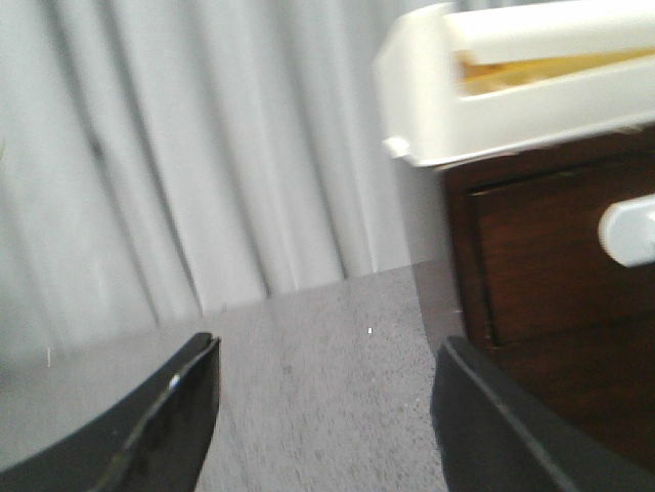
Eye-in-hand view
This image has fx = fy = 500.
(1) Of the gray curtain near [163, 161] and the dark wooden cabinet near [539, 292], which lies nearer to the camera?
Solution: The dark wooden cabinet sits closer.
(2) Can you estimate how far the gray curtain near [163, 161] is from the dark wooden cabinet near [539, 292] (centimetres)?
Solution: Roughly 62.6 centimeters.
